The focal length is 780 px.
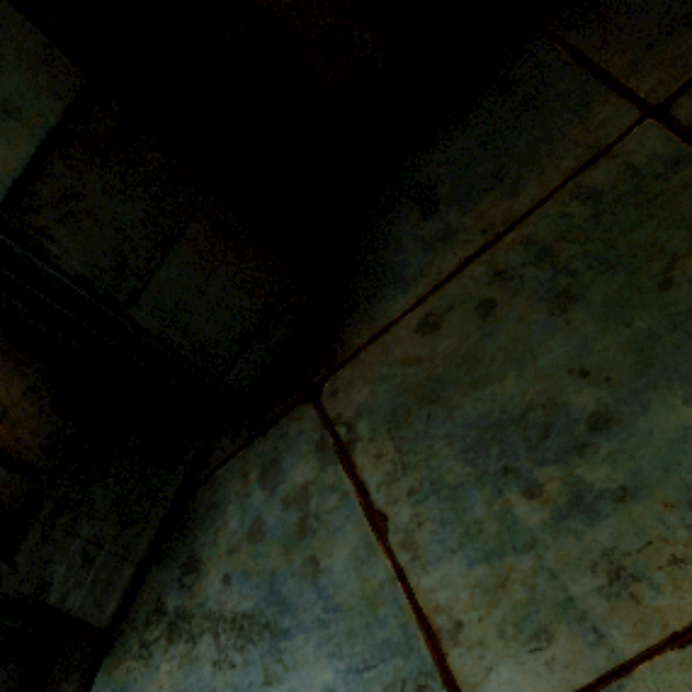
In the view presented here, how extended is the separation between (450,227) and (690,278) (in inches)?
28.1

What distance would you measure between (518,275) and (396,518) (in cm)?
69

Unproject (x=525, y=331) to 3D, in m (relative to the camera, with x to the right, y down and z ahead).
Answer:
(0.44, -0.02, 1.94)

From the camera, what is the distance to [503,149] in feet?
7.62

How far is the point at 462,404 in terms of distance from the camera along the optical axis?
1.93m

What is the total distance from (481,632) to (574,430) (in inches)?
19.2

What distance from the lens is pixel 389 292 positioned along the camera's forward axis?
2.29 meters

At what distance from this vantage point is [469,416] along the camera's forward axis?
74.9 inches

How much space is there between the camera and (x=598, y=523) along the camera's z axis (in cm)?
158

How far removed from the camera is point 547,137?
7.37 feet

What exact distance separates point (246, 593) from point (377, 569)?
0.41m

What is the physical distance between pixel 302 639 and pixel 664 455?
937 millimetres

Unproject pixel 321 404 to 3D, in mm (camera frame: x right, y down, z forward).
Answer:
(-71, 181, 2209)

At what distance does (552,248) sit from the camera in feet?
6.67

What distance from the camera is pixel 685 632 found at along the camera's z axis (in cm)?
137

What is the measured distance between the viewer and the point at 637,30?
2.26 meters

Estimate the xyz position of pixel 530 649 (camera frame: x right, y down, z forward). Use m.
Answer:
(0.38, 0.62, 1.51)

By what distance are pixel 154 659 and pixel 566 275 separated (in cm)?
150
